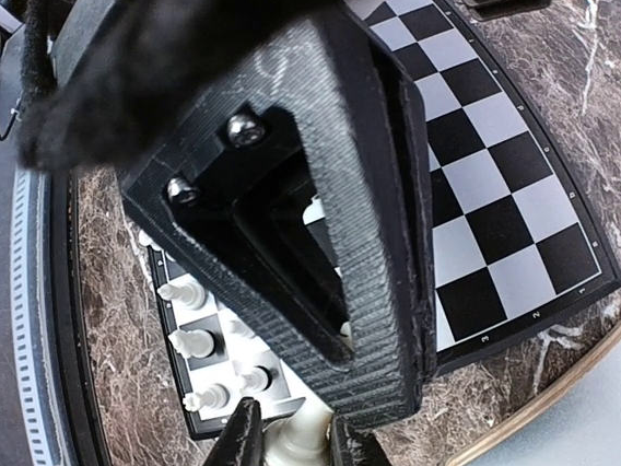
nearer of pixel <77, 193> and pixel <454, 48>: pixel <454, 48>
pixel <38, 457> vs pixel <249, 337> nearer camera: pixel <249, 337>
camera-to-pixel <423, 89> distance (inches): 8.9
measured distance pixel <249, 337> to pixel <213, 418> (inches): 2.3
pixel <410, 224> camera depth (inches): 3.1
pixel <213, 418> depth (inches): 8.3
